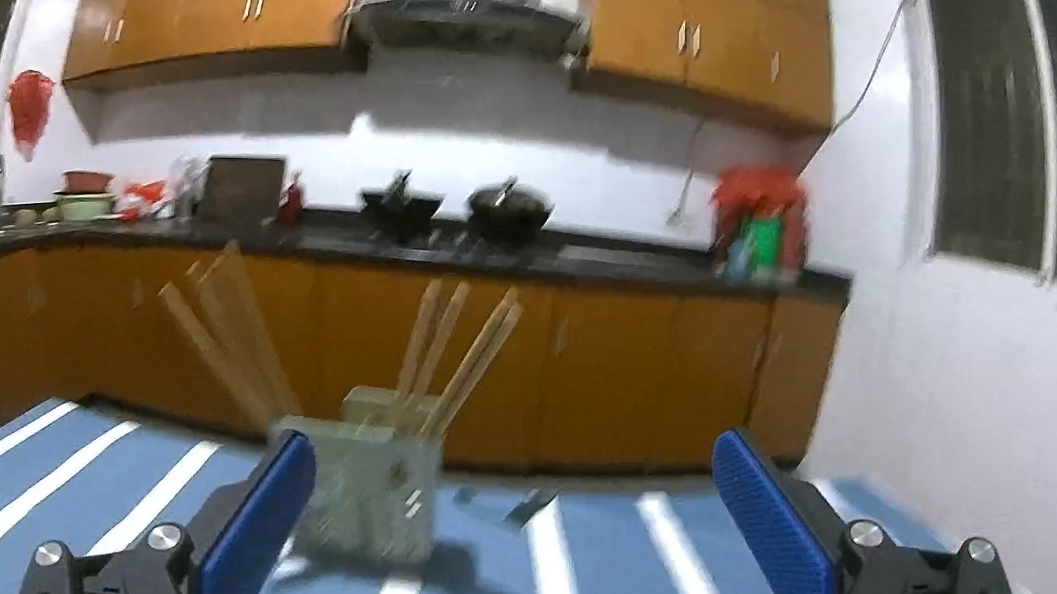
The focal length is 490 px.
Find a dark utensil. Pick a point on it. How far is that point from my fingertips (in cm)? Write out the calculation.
Where the fingertips would meet: pixel (520, 434), depth ≈ 12.9 cm
Dark utensil: pixel (508, 212), depth ≈ 165.4 cm
Forward = object depth - fingertip depth = 165.4 - 12.9 = 152.5 cm
Right of the fingertips ≈ -2.9 cm
Down from the fingertips ≈ -34.3 cm
Total distance = √(forward² + right² + down²) = √(152.5² + (-2.9)² + (-34.3)²) = 156.3 cm
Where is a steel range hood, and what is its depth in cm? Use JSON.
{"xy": [477, 2], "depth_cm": 144.6}
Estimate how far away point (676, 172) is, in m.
2.05
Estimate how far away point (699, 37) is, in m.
1.59
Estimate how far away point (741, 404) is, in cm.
165.7
